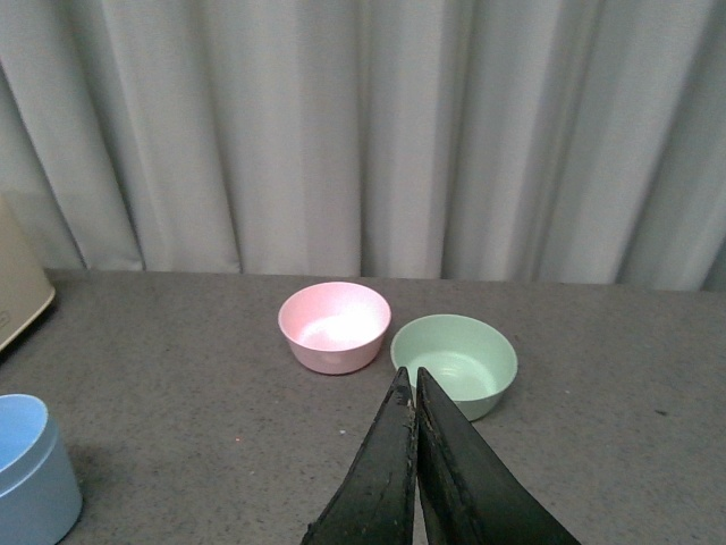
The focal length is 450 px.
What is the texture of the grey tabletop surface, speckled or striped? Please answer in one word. Speckled
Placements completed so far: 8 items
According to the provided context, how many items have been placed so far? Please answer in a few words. 8 items
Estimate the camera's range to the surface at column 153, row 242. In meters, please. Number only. 0.63
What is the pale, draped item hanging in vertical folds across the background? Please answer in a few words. A curtain
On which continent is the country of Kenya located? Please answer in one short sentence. Kenya is located in Africa.
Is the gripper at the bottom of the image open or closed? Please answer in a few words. It is closed.
